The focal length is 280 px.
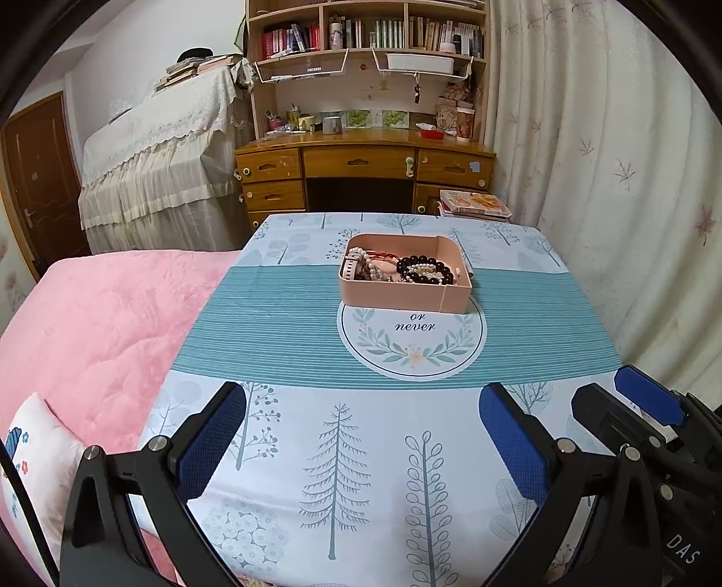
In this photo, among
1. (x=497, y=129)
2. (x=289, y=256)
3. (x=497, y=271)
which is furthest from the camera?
(x=497, y=129)

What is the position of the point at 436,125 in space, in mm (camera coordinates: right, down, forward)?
(444, -1036, 1301)

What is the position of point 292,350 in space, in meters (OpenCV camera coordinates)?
(-0.083, 0.055, 0.339)

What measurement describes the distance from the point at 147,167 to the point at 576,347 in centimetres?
186.3

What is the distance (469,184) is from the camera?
106.9 cm

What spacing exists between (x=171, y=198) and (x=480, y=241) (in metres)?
1.458

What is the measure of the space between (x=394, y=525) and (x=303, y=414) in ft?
0.486

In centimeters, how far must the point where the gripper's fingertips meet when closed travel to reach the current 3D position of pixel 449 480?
17.8

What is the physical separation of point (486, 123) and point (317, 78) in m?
0.984

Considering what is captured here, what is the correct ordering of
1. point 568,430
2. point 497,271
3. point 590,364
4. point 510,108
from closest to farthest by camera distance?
point 568,430
point 590,364
point 497,271
point 510,108

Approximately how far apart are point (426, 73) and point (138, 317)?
4.944ft

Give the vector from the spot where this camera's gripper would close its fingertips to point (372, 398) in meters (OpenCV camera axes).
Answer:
(0.015, 0.064, 0.156)

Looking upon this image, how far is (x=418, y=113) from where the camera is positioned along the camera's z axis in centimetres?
129.6

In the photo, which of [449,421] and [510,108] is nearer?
[449,421]

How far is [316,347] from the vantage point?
0.340 m

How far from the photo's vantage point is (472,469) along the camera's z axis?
0.221m

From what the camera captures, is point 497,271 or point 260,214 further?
point 260,214

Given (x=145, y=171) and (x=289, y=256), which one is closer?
(x=289, y=256)

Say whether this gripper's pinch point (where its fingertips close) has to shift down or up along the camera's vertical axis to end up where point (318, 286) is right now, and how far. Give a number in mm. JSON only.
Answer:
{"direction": "up", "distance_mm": 66}

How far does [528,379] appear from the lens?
0.945ft

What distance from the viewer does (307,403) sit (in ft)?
0.933

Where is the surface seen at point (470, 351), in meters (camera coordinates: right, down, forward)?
(0.141, 0.056, 0.326)

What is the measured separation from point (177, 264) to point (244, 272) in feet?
1.470

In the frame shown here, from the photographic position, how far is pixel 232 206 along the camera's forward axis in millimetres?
1297

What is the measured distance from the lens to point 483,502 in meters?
0.193

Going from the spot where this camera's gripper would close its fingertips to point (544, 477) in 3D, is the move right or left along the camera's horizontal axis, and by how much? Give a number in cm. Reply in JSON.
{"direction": "right", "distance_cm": 5.3}

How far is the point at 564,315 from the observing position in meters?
0.361
